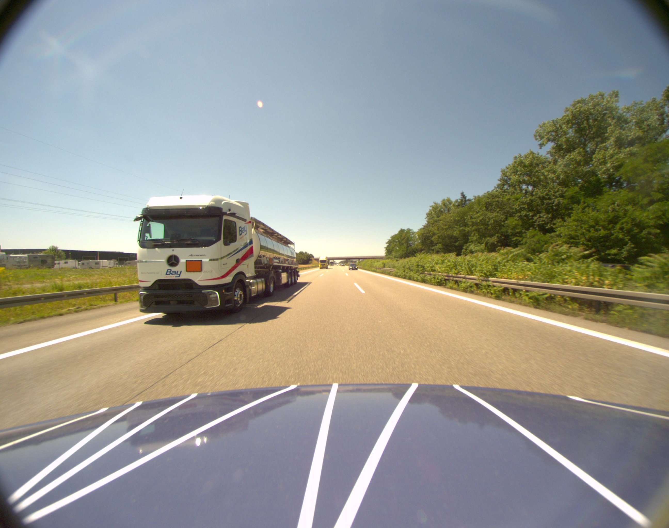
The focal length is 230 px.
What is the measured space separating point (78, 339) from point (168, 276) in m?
2.34

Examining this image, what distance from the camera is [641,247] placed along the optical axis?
2595 cm

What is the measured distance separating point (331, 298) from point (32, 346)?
873 cm

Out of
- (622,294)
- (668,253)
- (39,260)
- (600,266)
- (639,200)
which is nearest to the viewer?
(622,294)

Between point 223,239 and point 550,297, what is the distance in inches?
389

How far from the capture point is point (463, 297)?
10.1 meters

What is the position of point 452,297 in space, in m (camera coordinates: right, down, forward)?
(5.19, 1.36, 10.43)

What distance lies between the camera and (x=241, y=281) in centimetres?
798

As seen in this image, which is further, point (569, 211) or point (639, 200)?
point (569, 211)

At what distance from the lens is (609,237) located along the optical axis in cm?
2636

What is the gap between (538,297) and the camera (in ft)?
23.3

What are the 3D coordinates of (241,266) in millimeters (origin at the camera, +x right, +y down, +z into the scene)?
(-3212, 11, 8048)

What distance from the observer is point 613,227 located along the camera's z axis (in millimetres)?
26951

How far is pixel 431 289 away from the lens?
1330cm

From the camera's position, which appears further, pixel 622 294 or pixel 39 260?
pixel 39 260

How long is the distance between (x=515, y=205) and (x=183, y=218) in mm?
55999

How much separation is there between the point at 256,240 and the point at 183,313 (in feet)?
15.0

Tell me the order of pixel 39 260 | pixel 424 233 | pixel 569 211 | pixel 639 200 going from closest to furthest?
pixel 639 200 < pixel 569 211 < pixel 39 260 < pixel 424 233

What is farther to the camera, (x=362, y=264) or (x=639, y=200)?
(x=362, y=264)

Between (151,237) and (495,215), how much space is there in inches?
1997

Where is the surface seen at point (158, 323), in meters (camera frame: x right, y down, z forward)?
(-5.42, 1.74, 7.16)

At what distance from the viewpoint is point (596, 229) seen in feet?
90.0

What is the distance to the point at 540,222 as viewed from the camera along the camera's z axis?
1468 inches
